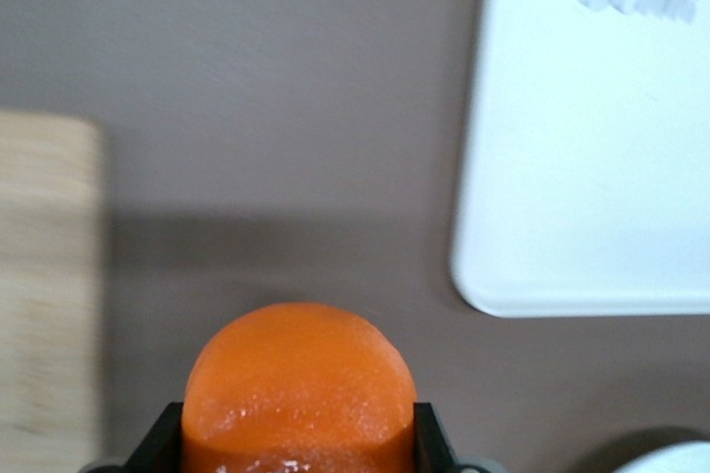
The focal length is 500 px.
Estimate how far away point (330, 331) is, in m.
0.143
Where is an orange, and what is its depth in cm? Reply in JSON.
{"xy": [297, 409], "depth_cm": 12.5}
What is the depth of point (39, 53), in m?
0.223
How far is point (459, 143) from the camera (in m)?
0.279
